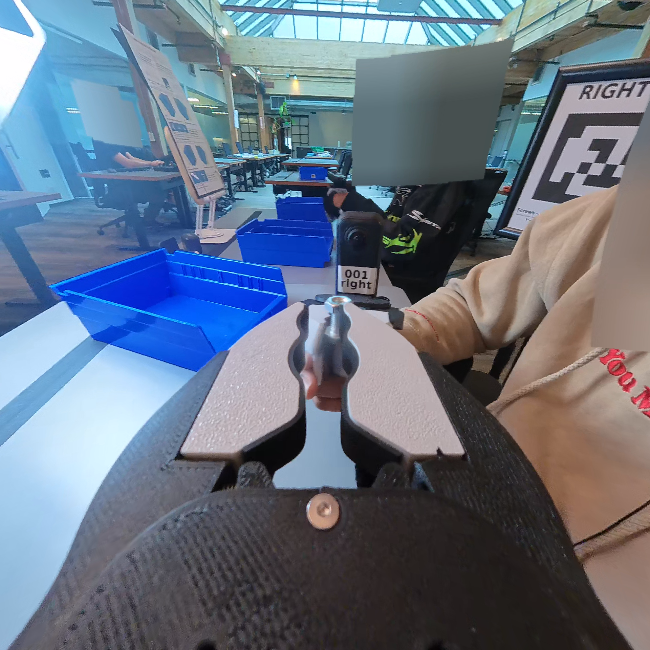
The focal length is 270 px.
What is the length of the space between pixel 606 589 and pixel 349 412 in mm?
285

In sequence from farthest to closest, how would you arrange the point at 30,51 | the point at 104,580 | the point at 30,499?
the point at 30,51
the point at 30,499
the point at 104,580

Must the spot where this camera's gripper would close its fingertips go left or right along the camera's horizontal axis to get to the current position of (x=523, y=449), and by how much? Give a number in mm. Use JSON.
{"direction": "right", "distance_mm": 196}

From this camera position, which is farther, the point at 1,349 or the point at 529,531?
the point at 1,349

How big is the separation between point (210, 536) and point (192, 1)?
7.558m

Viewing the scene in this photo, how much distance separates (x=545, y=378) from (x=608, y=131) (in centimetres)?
54.4

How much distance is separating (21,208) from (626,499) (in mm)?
2455

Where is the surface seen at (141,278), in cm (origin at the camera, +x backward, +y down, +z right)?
(-54.2, -9.2, -36.4)

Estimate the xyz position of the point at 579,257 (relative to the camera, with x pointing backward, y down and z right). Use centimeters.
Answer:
(-28.5, -7.0, 26.6)

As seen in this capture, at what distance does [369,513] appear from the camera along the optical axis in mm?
50

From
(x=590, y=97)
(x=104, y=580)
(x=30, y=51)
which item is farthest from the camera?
(x=590, y=97)

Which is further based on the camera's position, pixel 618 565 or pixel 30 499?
pixel 30 499

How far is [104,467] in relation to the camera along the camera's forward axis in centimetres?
28.9

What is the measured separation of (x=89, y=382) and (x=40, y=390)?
2.23 inches

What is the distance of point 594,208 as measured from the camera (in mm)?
281

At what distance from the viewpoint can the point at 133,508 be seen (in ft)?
0.175

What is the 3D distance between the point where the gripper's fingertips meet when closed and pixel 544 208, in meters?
0.703

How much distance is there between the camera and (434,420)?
72mm

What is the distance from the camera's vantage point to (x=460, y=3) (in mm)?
4826

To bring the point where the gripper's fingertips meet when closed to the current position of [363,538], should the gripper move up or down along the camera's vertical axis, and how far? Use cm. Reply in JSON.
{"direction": "down", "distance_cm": 4.5}

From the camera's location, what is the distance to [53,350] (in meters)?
0.444

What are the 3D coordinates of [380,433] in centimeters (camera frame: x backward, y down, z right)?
(-6.8, 2.7, 1.4)

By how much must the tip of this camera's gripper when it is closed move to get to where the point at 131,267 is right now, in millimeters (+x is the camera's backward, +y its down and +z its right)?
(-377, -100, -370)

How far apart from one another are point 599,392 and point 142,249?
373.4cm

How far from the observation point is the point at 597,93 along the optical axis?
48.7 cm

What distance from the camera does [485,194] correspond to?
0.910 m

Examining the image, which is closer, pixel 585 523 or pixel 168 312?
pixel 585 523
